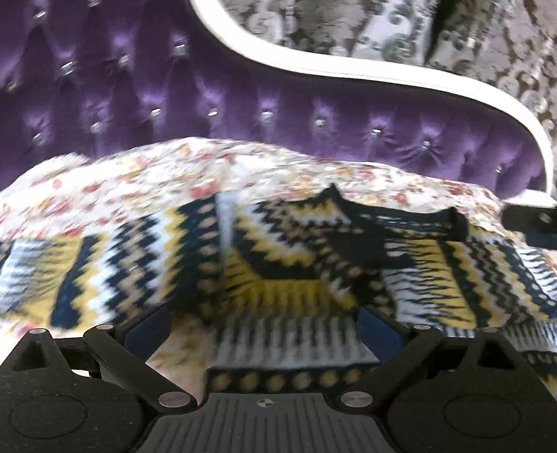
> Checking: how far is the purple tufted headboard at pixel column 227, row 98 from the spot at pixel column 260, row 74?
6.6 cm
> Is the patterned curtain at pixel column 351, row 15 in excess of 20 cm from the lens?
yes
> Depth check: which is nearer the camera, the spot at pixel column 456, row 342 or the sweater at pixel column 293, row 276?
the spot at pixel column 456, row 342
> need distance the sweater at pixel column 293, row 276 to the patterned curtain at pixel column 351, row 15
43.6 cm
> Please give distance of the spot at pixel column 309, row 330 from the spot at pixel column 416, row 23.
48.2 cm
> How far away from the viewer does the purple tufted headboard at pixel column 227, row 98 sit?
45.8 cm
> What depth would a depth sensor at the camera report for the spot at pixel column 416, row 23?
38.2 cm
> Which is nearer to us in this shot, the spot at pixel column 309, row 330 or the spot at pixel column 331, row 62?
the spot at pixel column 309, row 330
